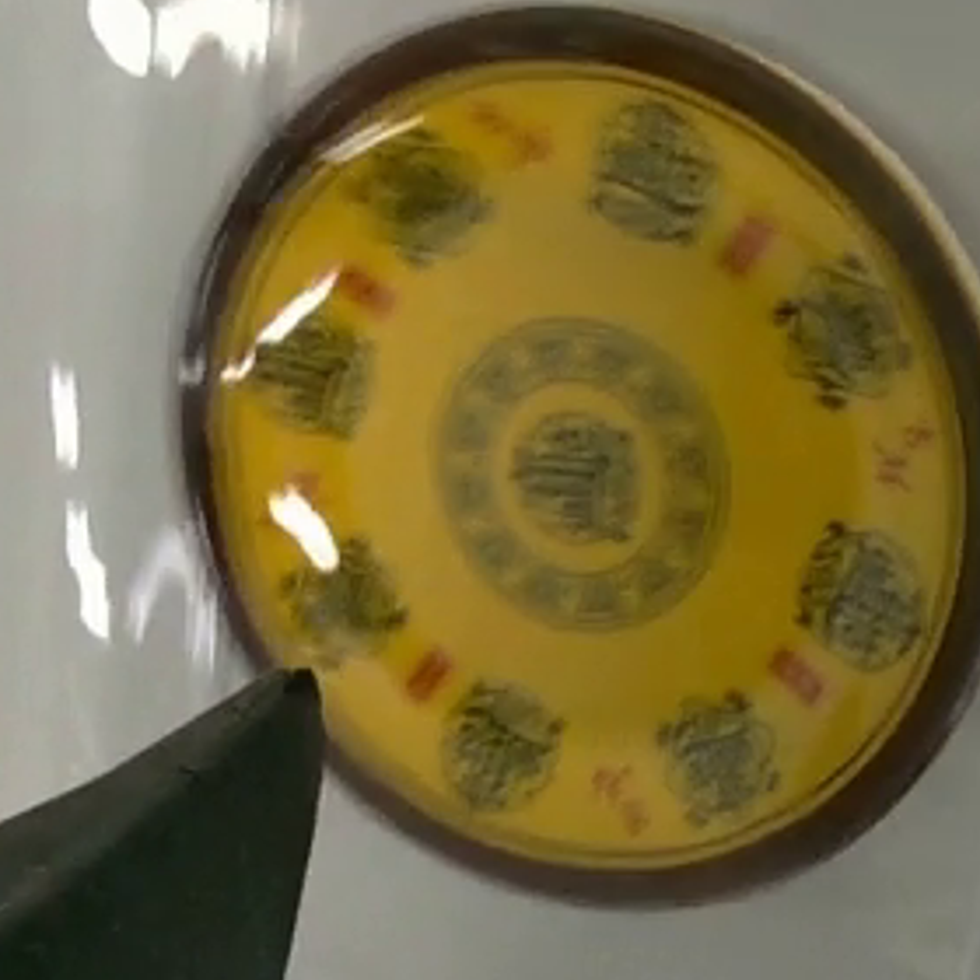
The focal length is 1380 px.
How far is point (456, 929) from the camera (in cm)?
30.1
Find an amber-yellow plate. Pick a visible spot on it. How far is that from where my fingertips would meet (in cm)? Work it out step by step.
Where the fingertips would meet: pixel (675, 700), depth ≈ 14.9 cm
Amber-yellow plate: pixel (600, 446), depth ≈ 23.4 cm
Forward = object depth − fingertip depth = 23.4 − 14.9 = 8.5 cm
Right of the fingertips ≈ -1.4 cm
Down from the fingertips ≈ -3.1 cm
Straight-line distance = √(forward² + right² + down²) = √(8.5² + (-1.4)² + (-3.1)²) = 9.2 cm
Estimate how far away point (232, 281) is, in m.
0.25
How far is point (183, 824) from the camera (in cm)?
10.8
